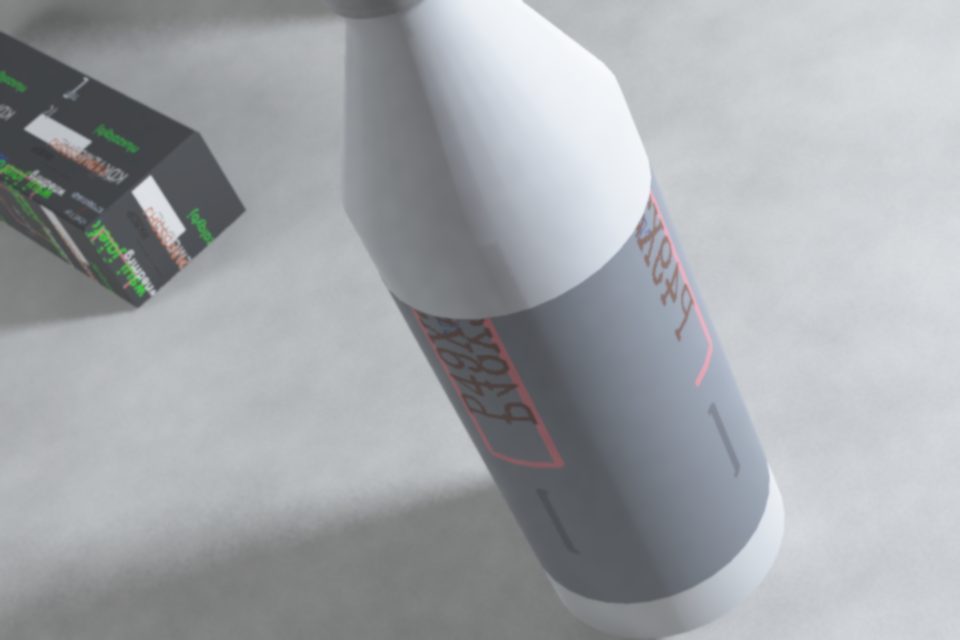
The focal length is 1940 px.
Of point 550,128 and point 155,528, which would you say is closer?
point 550,128

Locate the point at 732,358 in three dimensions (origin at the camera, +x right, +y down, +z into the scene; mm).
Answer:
(67, 10, 514)

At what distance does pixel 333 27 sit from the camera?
0.685 metres

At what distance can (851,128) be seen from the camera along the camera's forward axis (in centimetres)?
55.7

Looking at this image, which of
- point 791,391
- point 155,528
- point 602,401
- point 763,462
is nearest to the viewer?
point 602,401

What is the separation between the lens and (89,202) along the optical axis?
60.0cm

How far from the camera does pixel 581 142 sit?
0.371 metres

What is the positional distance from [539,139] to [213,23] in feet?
1.221

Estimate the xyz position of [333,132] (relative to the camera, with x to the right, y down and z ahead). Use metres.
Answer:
(-0.048, -0.062, 0.643)

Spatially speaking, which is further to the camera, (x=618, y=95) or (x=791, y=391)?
(x=791, y=391)

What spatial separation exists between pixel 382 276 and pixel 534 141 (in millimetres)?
50

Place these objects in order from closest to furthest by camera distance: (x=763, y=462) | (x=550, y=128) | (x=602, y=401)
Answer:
(x=550, y=128), (x=602, y=401), (x=763, y=462)

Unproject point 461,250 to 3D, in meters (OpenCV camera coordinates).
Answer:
(-0.004, -0.013, 0.371)

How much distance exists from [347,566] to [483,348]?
0.138 metres

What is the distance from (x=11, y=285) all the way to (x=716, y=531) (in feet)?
0.984

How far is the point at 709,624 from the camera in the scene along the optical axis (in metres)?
0.459

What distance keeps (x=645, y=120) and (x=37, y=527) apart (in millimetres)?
218

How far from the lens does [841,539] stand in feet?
1.517

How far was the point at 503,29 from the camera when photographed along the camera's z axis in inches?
14.29

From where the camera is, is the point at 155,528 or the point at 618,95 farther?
the point at 155,528

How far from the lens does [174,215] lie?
2.005 ft

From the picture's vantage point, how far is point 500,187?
366mm

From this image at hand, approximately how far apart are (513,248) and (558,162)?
0.019 metres
